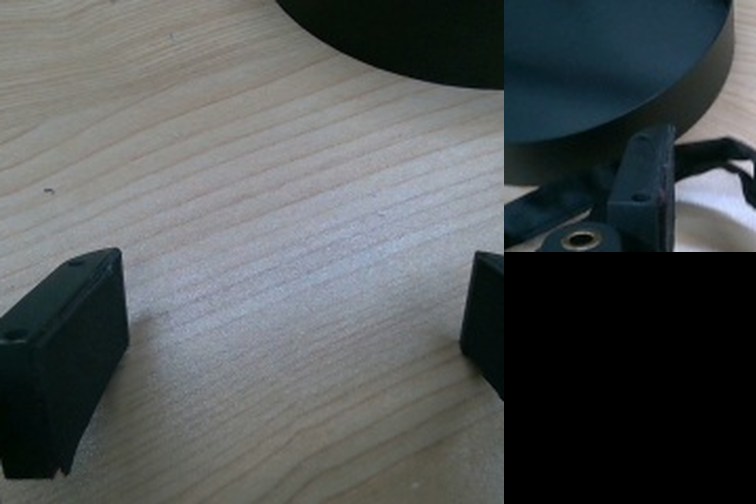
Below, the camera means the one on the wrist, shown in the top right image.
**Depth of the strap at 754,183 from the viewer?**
about 16cm

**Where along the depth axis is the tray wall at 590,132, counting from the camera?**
about 16cm

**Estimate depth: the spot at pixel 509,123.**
about 21cm

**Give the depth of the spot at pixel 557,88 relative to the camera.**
about 22cm

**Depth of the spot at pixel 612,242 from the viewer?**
about 7cm

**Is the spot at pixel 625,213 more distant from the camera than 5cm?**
yep

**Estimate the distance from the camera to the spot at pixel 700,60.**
about 17cm

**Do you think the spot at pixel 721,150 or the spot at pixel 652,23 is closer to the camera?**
the spot at pixel 721,150

